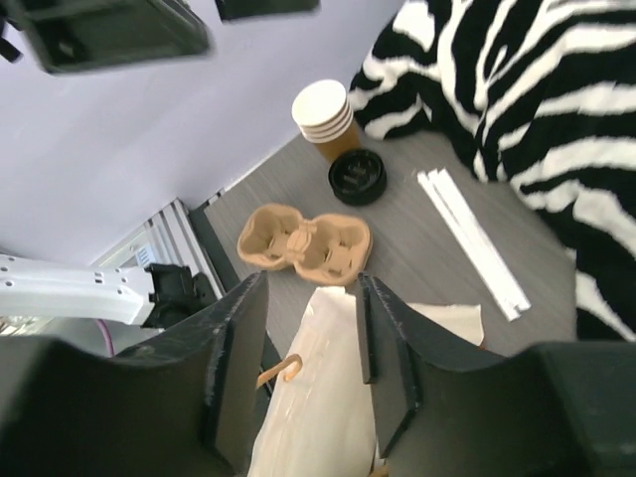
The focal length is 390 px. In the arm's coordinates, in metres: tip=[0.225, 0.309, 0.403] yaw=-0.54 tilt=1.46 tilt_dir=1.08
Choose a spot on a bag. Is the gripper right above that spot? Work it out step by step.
Bag: at (316, 432)
Where the gripper would land: (435, 421)
Offset right in the picture ≈ -0.069 m
Offset up in the picture ≈ -0.029 m
Picture right, in the arm's axes = (cos(yaw), sin(yaw)) = (cos(-0.54), sin(-0.54)) = (0.858, -0.514)
Picture up, in the arm's axes = (-sin(yaw), cos(yaw)) = (0.514, 0.858)
Move = offset right · picture right + offset up · picture up = -0.069 · (0.858, -0.514) + (-0.029) · (0.514, 0.858) = (-0.074, 0.011) m
Target = tip + move = (0.225, 0.309) + (-0.074, 0.011) = (0.151, 0.320) m
Length of the move = √((-0.074)² + 0.011²) = 0.075 m
Lined up (within 0.02 m)? 0.075 ≥ 0.02, so no
